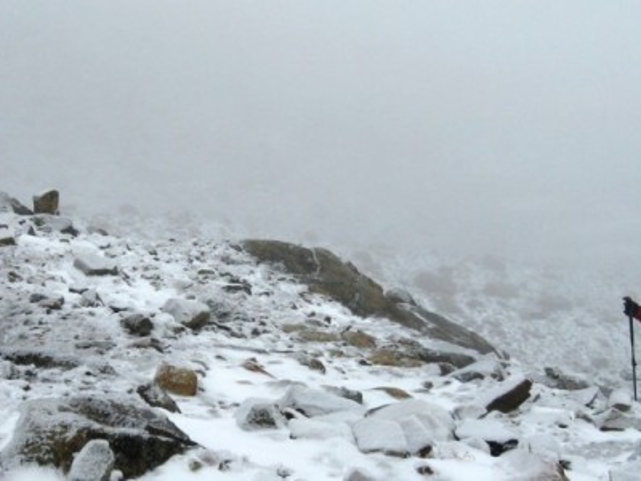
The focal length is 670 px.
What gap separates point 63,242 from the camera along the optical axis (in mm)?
10667

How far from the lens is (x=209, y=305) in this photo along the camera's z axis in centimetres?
857

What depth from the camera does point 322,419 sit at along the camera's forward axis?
452cm

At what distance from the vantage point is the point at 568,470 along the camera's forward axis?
4.29 meters

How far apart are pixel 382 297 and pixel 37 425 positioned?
9251mm

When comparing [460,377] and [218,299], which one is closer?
[460,377]

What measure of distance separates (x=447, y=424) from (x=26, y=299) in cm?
490

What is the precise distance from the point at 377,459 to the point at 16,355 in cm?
324

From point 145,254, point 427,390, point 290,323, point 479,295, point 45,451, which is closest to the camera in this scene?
point 45,451

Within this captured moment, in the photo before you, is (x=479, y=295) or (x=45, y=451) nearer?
(x=45, y=451)

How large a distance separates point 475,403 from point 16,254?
666cm

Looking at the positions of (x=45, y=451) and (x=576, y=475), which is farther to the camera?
(x=576, y=475)

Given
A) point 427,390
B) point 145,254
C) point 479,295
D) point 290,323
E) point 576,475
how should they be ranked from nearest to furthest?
point 576,475 < point 427,390 < point 290,323 < point 145,254 < point 479,295

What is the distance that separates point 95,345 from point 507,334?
29.0m

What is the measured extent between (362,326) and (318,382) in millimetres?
3540

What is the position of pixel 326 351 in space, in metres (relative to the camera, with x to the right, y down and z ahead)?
(0.06, 1.28, 7.72)

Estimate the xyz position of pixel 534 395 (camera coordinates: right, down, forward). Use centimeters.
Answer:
(193, 140, 621)

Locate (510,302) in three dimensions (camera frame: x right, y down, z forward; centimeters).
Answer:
(1090, 356, 3935)

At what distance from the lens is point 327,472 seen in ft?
11.9

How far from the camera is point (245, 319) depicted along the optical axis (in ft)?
27.7

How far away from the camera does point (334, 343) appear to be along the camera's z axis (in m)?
8.23

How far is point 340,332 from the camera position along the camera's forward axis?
29.4 feet

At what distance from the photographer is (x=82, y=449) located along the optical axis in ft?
10.3
